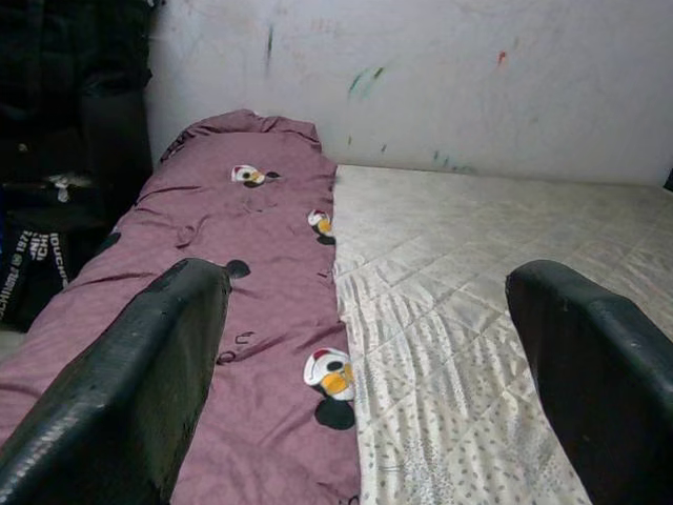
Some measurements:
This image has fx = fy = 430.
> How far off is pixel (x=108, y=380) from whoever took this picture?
5.7 cm
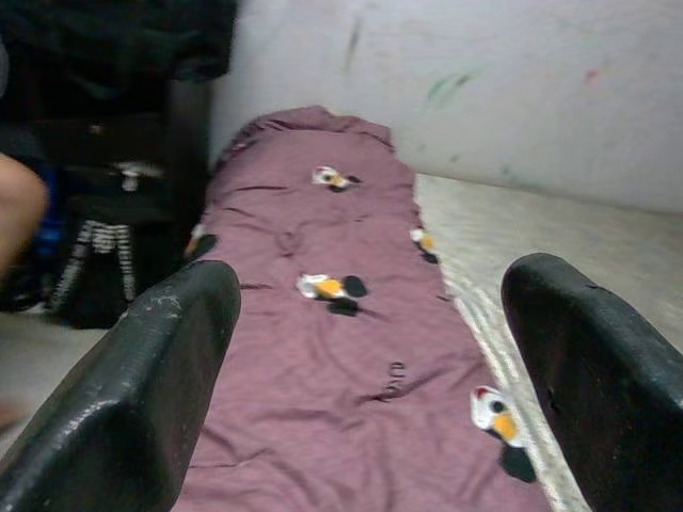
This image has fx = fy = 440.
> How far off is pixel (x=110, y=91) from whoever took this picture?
89.2 cm
